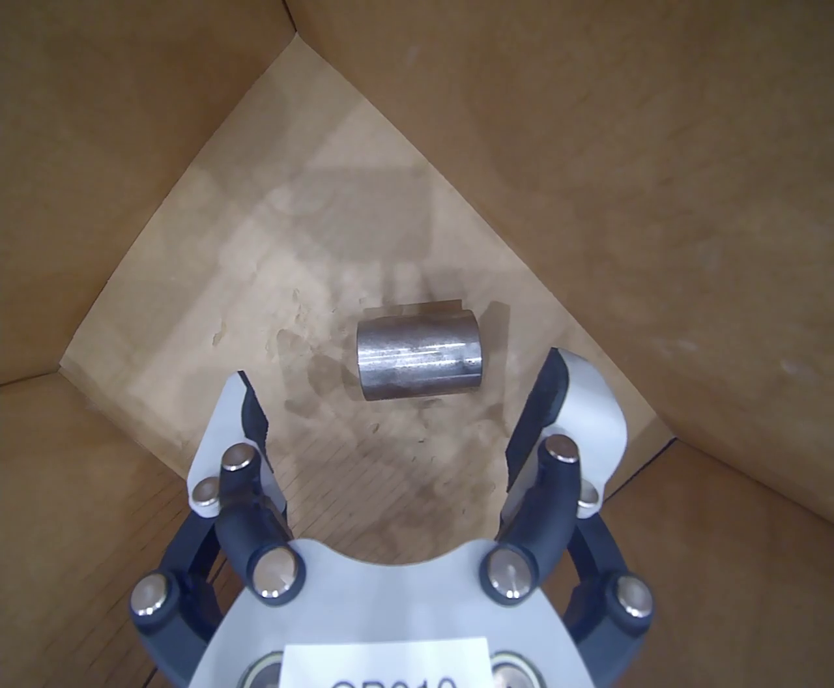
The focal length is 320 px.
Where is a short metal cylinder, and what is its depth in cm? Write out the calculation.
Position in the image: (419, 352)
Opposite edges: (358, 360), (481, 349)
Size in pixels = √((481 − 358)² + (360 − 349)²) = 123 px
Actual size ≈ 5.1 cm
Depth = focal length × actual size ÷ size in pixels = 320 × 5.1 ÷ 123 = 13.3 cm
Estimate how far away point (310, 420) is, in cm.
17.3
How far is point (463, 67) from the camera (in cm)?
7.7
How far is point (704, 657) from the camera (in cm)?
9.5
